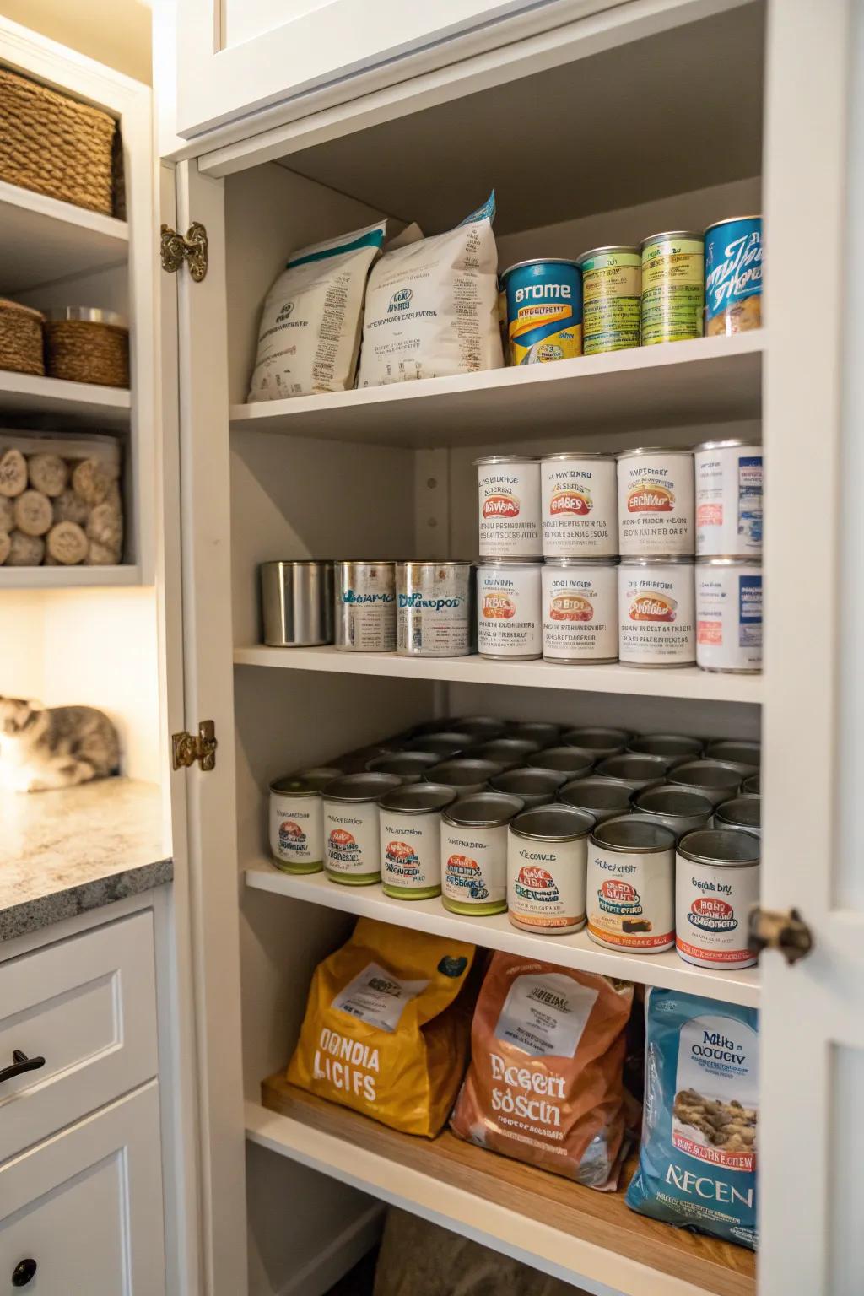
**Of the canned food tin at (715, 896) and the yellow food bag at (389, 1027), which has the smaller depth? Answer in a sentence.**
The canned food tin sits closer.

**Please, the length of the can with green label at (610, 299)? Answer in a sentence.**
It's about 93 mm long.

**How wide is the canned food tin at (715, 896), so I know how far to open the claw? Tell me briefly.**
About 72 mm across.

**how long is the thing, the can with blue label at (733, 275)
Tell me briefly.**
Estimated 95 mm.

**How long is the white plastic bag of food at (433, 307) from one end to the other? Answer in a sentence.**
My estimate is 212 mm.

**Give me a length estimate for the canned food tin at (715, 896). Answer in a sentence.**
I'd guess 119 mm.

